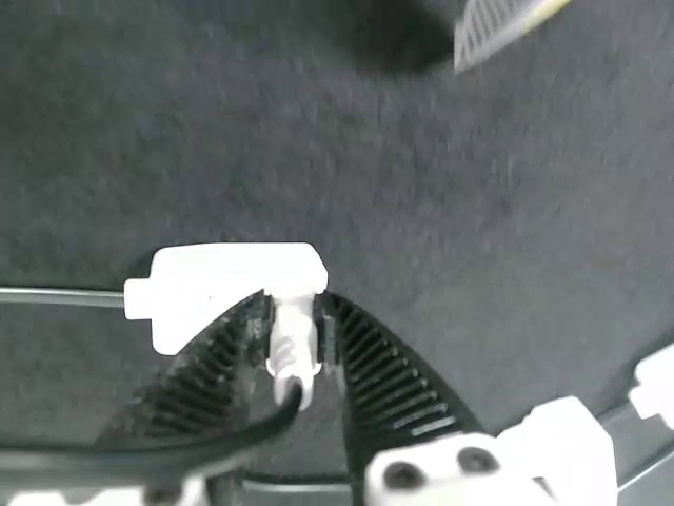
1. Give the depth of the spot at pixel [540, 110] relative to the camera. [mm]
about 141 mm
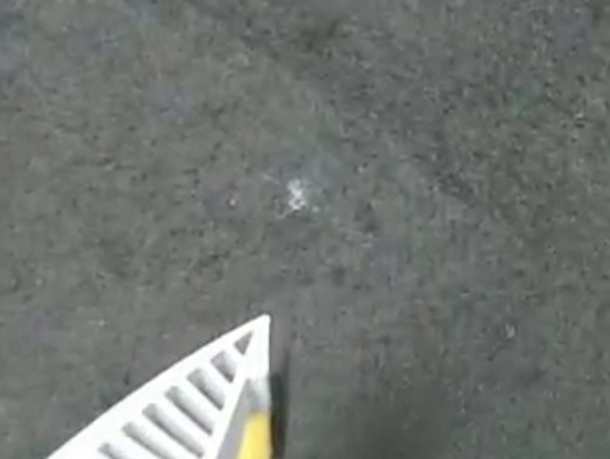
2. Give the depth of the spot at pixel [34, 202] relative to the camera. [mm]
about 174 mm
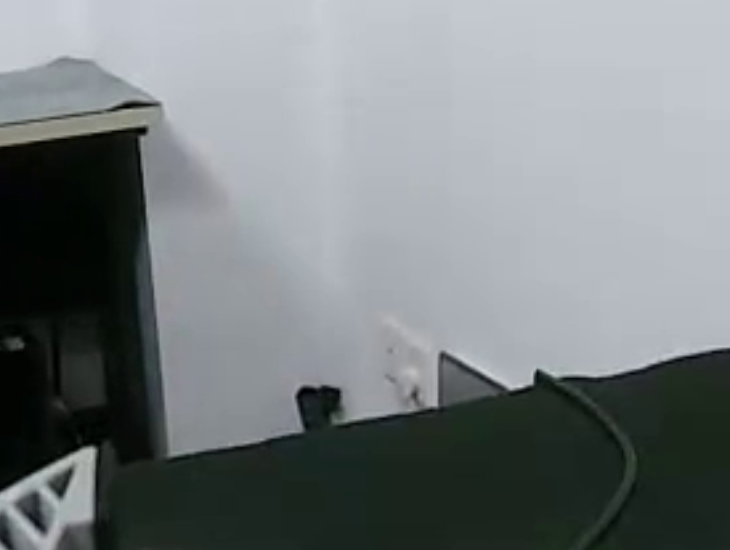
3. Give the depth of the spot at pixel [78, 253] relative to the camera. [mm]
about 1424 mm
